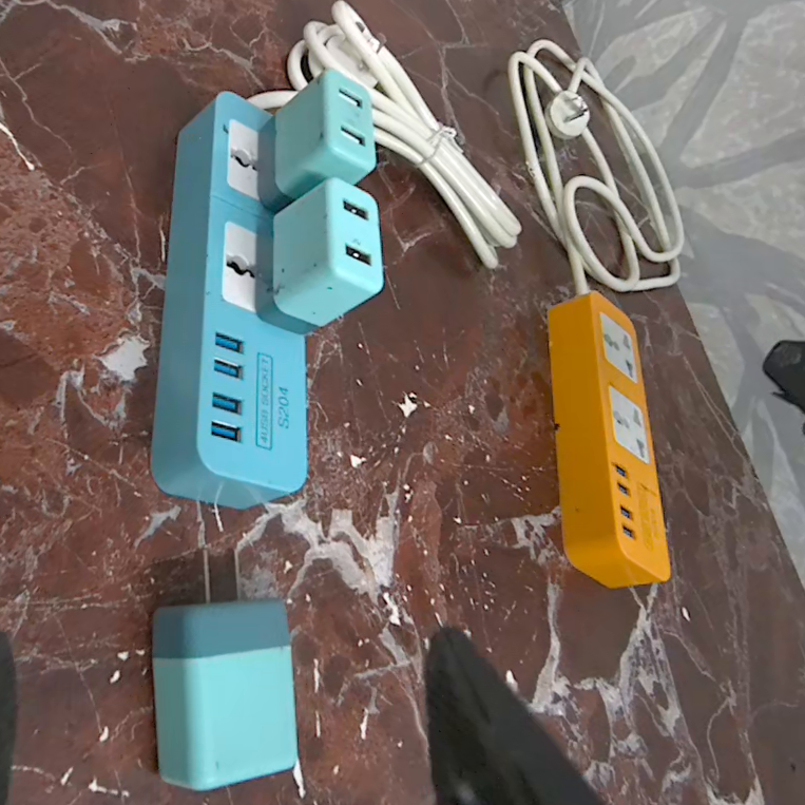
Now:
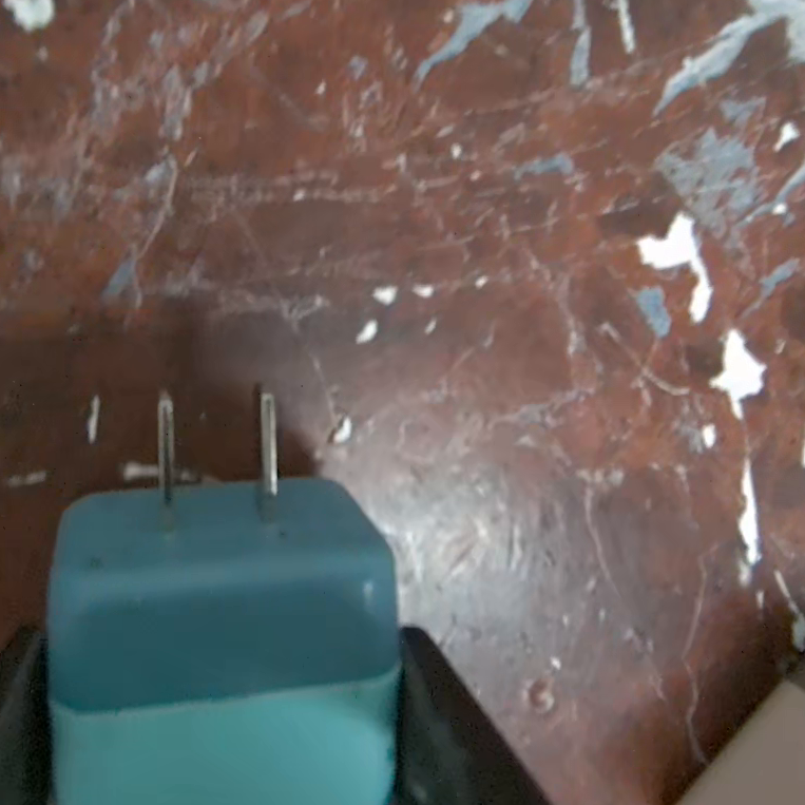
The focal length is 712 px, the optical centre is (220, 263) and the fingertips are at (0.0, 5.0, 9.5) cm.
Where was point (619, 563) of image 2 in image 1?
[239, 804]
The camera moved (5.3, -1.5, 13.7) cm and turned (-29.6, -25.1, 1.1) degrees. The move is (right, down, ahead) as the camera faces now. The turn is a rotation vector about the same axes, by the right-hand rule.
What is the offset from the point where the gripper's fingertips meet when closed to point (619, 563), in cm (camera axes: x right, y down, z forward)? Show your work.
Same point in image 1: (239, 804)
Lens distortion: small, but non-square pixels can throw off triangulation
Estimated depth ≈ 12.0 cm
Right of the camera ≈ 6.7 cm
Down from the camera ≈ 4.7 cm
From the fingertips = (right, down, depth) - fingertips = (6.7, 4.7, 12.0) - (0.0, 5.0, 9.5) = (6.7, -0.3, 2.5) cm
Between the fingers? no
